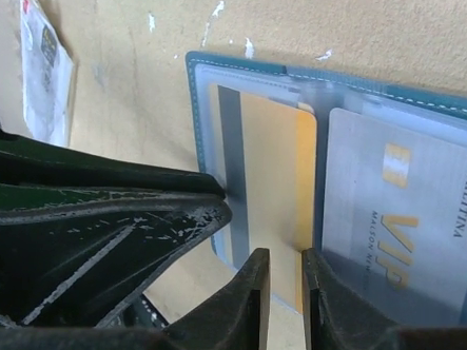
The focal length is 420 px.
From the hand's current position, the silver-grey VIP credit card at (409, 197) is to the right.
